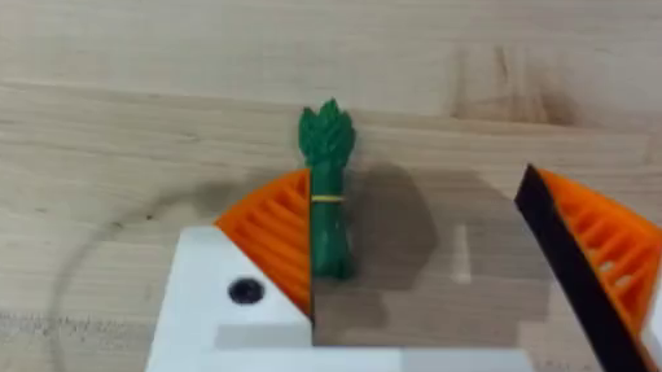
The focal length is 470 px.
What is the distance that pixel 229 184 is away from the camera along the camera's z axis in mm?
186

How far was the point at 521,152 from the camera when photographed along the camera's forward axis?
0.617ft

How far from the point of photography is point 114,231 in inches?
7.27

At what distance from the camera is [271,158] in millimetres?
191

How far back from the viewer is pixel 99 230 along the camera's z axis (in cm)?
18.5

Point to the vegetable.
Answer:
(325, 197)

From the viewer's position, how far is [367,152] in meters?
0.188

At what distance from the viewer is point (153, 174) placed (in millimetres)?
185
